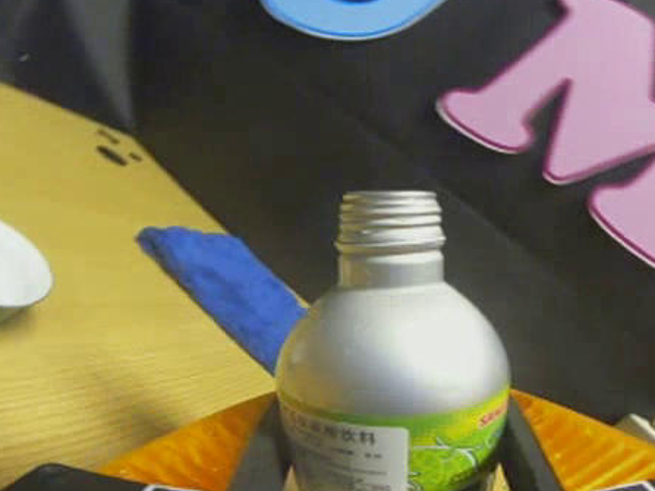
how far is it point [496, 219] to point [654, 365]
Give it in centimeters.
approximately 25.9 centimeters
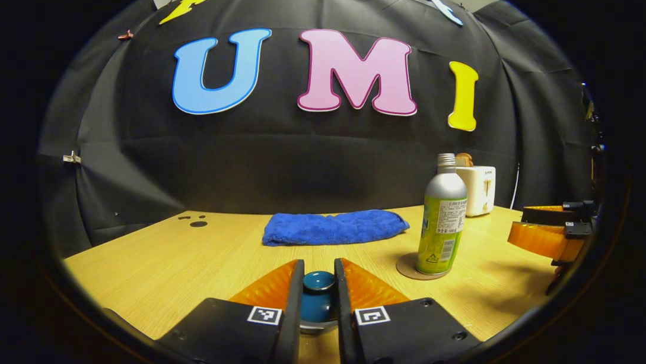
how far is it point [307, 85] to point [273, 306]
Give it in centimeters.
approximately 55.2 centimeters
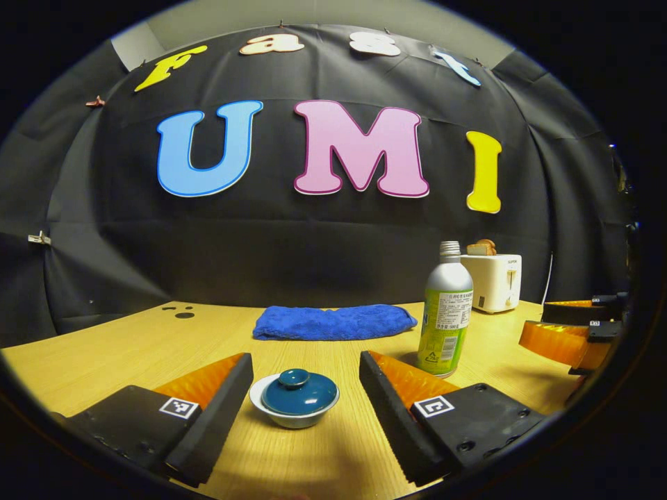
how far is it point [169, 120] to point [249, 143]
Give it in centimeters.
approximately 30.0 centimeters
